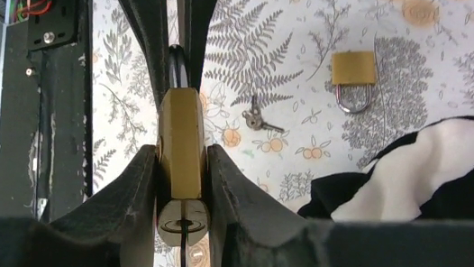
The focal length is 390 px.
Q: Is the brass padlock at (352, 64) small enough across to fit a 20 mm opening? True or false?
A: false
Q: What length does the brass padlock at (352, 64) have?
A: around 56 mm
